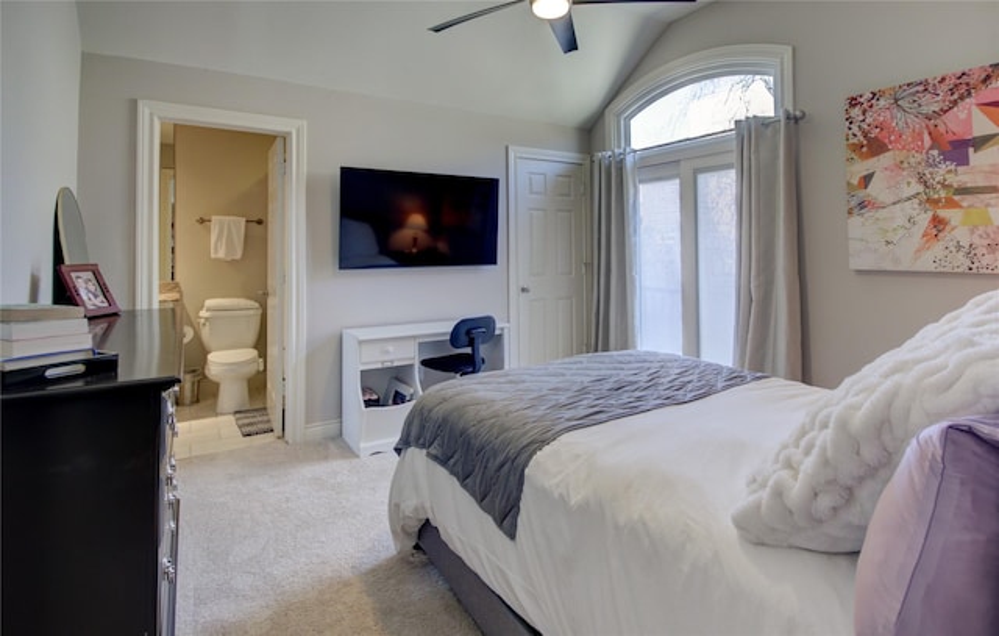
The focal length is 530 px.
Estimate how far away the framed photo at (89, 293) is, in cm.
206.4
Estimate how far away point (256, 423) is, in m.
4.084
